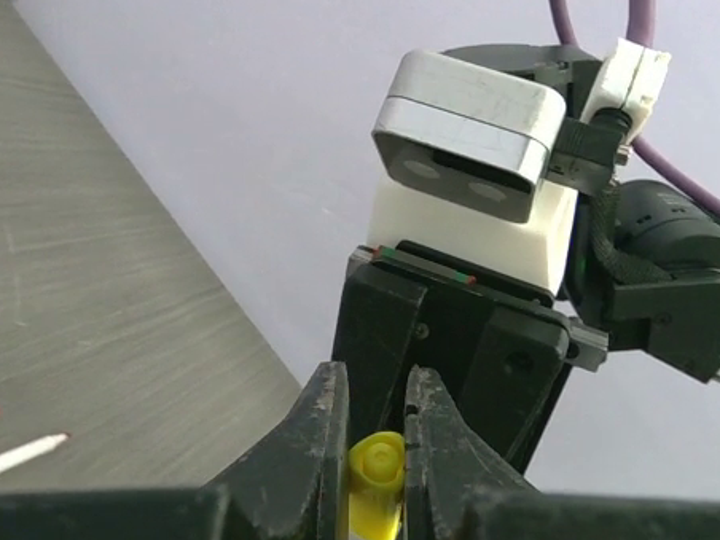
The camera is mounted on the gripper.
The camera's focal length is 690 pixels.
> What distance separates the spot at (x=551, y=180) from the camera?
Approx. 18 cm
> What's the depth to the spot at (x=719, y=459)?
Approx. 65 cm
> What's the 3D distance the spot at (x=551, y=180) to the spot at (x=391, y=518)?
Approx. 10 cm
